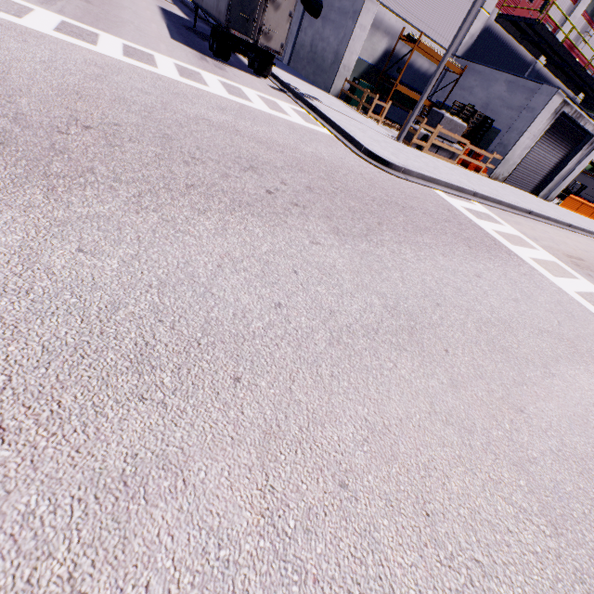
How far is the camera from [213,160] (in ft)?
16.3

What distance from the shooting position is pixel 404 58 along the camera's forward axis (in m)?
19.4

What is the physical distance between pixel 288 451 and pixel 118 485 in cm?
96

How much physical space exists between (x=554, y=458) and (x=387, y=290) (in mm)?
2344

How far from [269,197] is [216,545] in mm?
4320

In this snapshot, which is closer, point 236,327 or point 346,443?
point 346,443

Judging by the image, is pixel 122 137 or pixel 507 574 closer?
pixel 507 574

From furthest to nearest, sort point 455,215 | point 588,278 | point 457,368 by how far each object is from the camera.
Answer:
point 588,278 → point 455,215 → point 457,368

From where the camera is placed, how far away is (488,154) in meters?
16.9

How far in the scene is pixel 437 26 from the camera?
1877cm

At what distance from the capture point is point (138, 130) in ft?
15.5

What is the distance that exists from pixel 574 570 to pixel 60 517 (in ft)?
10.6

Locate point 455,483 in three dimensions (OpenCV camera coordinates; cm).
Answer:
(119, 140, 224)

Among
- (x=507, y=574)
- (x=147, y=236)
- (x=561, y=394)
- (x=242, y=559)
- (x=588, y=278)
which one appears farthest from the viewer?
(x=588, y=278)

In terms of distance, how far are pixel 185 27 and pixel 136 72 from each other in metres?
16.5

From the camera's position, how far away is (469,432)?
267cm

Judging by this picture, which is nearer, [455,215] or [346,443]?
[346,443]

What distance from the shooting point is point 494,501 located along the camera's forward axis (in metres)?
2.25

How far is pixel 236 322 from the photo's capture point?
2578 millimetres

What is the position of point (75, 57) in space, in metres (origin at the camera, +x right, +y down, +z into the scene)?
(-4.62, -5.00, 6.20)

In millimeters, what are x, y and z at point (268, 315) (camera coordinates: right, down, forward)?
(-266, 170, 2795)

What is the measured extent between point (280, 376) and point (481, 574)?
1.75 metres

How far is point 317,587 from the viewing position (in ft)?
4.94
